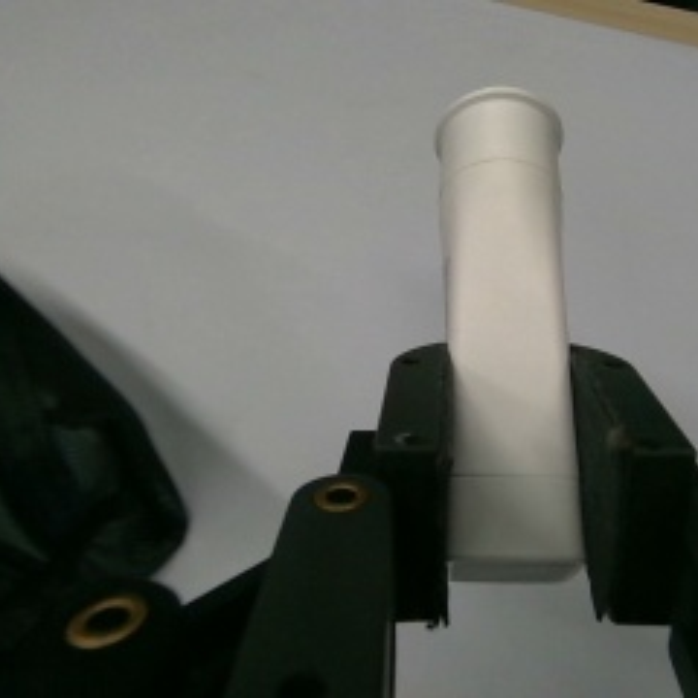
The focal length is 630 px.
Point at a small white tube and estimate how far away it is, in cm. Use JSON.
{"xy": [516, 519], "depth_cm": 8.8}
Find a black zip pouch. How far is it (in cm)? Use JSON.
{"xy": [7, 501], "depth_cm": 13.6}
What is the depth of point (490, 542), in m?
0.087
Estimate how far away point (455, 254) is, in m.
0.121
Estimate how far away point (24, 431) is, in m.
0.138
